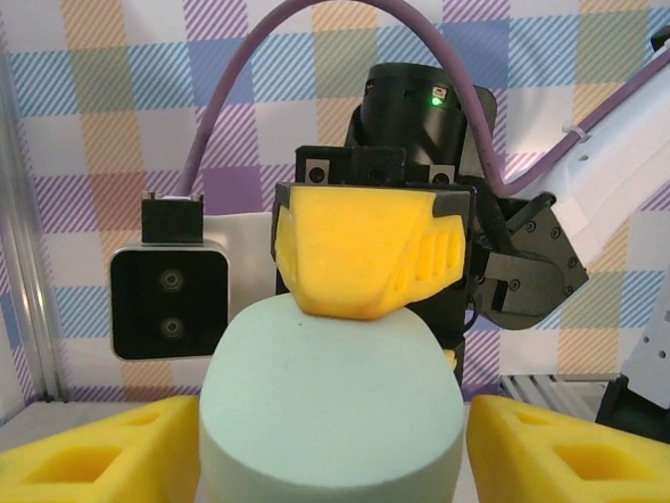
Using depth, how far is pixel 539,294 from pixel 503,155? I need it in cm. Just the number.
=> 44.1
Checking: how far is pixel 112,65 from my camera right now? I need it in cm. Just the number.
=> 63.4
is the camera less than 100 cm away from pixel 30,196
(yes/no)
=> Yes
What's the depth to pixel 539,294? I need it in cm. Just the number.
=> 23.8
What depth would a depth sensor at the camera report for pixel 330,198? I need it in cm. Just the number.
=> 9.9
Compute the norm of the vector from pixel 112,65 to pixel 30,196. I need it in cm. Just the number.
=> 24.1
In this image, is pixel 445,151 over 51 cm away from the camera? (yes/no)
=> No
